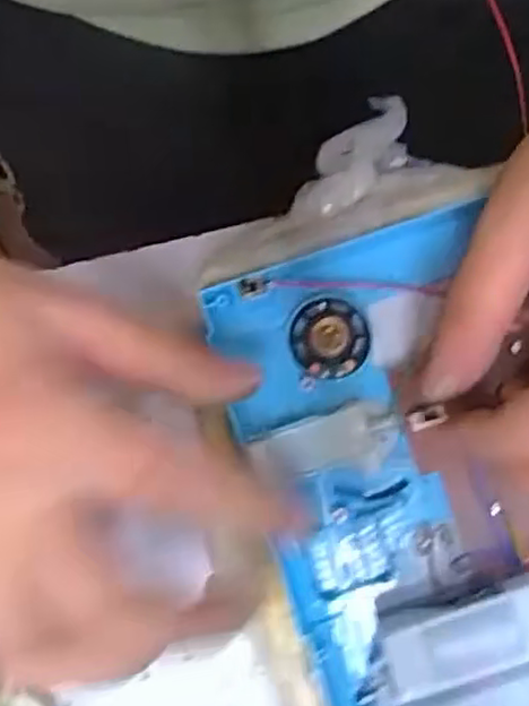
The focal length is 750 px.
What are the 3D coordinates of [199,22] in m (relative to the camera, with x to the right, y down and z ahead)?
(-0.028, -0.145, 0.329)

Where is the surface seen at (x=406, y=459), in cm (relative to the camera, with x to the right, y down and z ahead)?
(4.9, 3.6, 25.1)

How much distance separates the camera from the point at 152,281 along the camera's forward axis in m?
0.311

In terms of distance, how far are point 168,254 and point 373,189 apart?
0.290 ft

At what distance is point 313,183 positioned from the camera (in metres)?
0.274

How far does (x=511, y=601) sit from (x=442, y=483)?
0.046m

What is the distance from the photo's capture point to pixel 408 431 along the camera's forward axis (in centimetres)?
24.5

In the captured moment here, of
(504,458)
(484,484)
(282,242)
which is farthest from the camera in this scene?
(282,242)

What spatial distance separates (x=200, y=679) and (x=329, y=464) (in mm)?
106

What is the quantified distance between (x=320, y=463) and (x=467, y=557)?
0.190 feet

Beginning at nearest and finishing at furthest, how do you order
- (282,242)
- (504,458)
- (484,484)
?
(504,458) → (484,484) → (282,242)

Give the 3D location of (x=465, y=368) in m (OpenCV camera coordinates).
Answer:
(0.058, 0.004, 0.210)

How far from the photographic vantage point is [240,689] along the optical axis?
11.17 inches

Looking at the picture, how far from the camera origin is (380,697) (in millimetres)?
226

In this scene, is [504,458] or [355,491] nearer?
[504,458]

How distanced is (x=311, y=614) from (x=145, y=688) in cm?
8.6

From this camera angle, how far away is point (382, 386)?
0.259 m

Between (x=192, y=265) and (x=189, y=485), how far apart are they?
12.7cm

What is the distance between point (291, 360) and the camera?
26.1 centimetres

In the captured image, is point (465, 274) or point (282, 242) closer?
point (465, 274)

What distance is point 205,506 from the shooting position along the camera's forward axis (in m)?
0.200

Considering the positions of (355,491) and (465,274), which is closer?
(465,274)

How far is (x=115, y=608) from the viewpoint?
196 millimetres
